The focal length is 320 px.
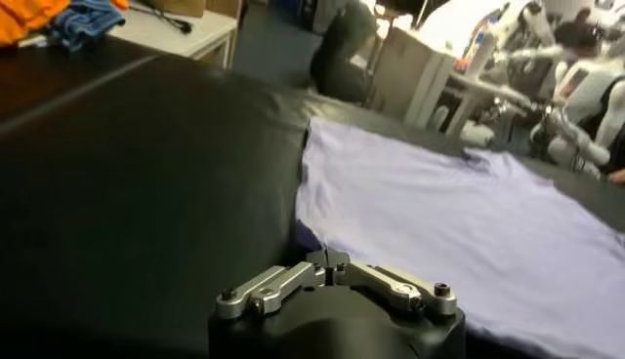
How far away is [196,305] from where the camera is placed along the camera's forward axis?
9.68 inches

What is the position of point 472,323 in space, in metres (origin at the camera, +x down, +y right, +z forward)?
(0.131, 0.147, 0.293)

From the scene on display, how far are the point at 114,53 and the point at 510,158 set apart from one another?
831 millimetres

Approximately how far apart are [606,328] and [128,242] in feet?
1.632

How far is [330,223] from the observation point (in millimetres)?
359

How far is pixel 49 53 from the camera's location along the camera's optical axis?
51.5 centimetres

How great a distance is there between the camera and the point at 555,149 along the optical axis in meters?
1.980

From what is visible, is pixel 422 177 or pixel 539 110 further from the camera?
pixel 539 110

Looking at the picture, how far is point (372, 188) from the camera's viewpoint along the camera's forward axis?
1.472 ft

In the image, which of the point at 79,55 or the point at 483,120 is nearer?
the point at 79,55

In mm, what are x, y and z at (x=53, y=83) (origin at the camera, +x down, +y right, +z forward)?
(-136, -364, 445)

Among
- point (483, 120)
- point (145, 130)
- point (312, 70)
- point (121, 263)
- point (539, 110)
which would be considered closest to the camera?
point (121, 263)

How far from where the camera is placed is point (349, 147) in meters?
0.531

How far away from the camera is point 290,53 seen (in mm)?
4313

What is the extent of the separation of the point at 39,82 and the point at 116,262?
0.349 meters

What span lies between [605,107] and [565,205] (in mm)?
1678

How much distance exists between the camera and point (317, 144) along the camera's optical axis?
50.6 centimetres

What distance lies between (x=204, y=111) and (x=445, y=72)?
1170 mm

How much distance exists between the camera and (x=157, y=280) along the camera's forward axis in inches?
9.99

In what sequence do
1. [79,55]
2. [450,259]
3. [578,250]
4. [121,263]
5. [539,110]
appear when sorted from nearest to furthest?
[121,263] < [450,259] < [578,250] < [79,55] < [539,110]

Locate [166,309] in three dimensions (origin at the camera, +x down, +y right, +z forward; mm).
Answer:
(96, -109, 237)

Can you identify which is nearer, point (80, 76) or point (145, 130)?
point (145, 130)

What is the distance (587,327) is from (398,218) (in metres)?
0.226
